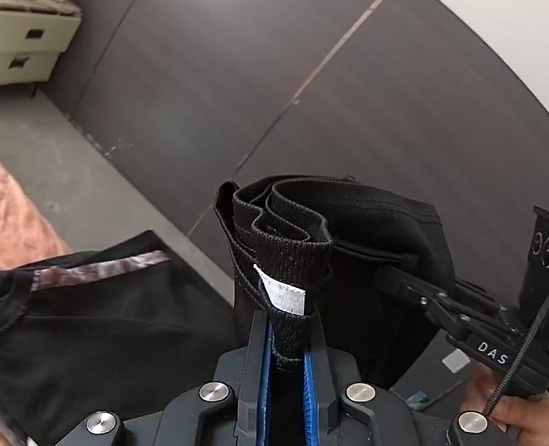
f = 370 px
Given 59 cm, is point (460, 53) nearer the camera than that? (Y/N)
N.
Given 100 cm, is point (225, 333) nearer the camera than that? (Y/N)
Y.
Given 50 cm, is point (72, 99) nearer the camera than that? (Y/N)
N.
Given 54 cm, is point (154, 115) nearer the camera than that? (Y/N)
N.
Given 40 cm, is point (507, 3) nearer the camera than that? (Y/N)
N.
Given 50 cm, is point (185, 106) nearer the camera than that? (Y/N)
N.
